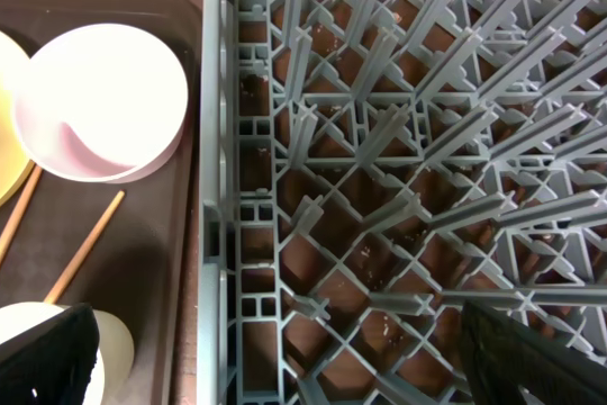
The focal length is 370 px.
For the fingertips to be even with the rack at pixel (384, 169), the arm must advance 202 mm.
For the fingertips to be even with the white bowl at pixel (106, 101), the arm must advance 226 mm.
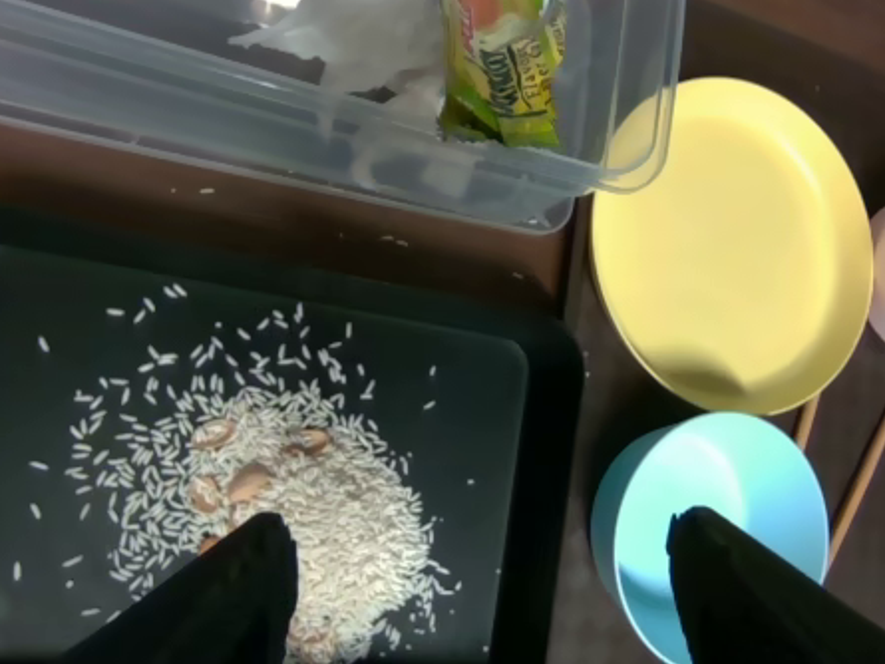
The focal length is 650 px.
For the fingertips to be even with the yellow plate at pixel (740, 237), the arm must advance 280 mm.
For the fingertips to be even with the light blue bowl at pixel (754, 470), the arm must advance 191 mm.
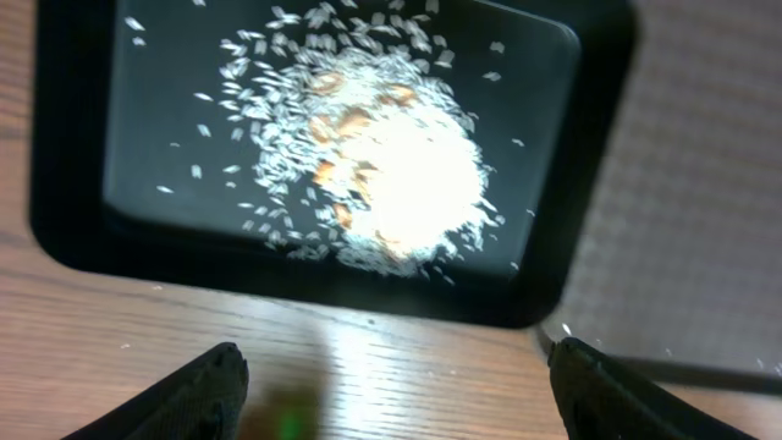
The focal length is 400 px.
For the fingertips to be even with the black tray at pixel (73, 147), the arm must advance 117 mm.
